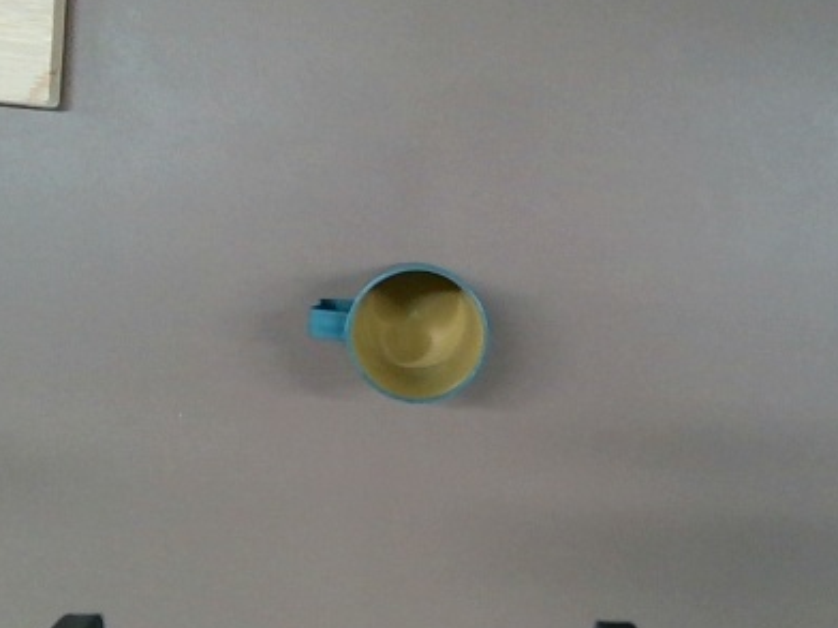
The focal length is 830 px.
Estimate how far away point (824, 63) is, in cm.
55.3
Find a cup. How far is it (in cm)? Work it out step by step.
Location: (413, 330)
Endpoints: (362, 288), (472, 377)
Apparent span = √((472 − 362)² + (377 − 288)²) = 141 px
Physical span ≈ 9.3 cm
Depth = focal length × physical span ÷ apparent span = 830 × 9.3 ÷ 141 = 54.7 cm
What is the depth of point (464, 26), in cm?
55.2
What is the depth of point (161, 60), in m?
0.56
